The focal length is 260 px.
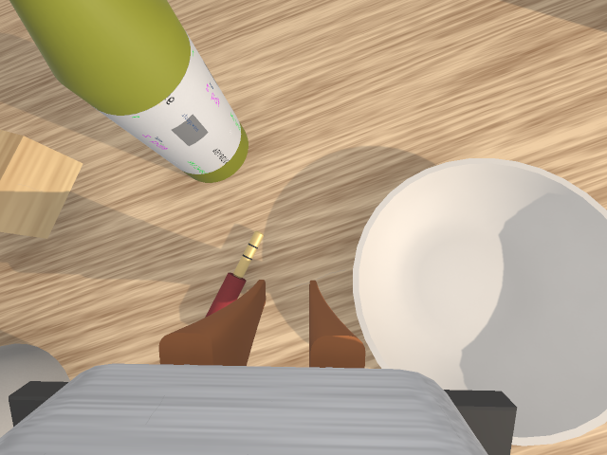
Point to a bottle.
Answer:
(140,78)

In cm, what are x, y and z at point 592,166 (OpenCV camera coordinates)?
(16.8, -3.6, 15.1)

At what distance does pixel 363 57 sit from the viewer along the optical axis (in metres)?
0.183

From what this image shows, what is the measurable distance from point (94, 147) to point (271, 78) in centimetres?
14.3

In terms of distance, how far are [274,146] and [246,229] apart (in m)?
0.061

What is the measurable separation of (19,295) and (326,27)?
28.9 centimetres

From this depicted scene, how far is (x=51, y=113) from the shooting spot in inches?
8.12

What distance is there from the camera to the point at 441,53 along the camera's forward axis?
0.580ft

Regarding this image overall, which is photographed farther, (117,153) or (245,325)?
(117,153)

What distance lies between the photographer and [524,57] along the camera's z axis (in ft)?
0.555

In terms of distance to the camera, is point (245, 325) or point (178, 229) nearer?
point (245, 325)

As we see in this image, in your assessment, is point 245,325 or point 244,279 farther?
point 244,279

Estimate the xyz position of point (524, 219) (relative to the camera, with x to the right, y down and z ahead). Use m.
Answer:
(0.119, -0.004, 0.140)

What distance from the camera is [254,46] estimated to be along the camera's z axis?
196 millimetres

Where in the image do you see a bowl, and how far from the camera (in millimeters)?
(492,290), 140 millimeters

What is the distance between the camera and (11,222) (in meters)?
0.162

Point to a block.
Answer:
(32, 185)

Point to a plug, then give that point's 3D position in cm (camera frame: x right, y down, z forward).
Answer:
(235,279), at (-3.9, 3.0, 15.0)

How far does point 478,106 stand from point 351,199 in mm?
102

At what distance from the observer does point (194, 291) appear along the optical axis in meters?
0.163

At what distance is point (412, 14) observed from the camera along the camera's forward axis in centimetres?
18.6
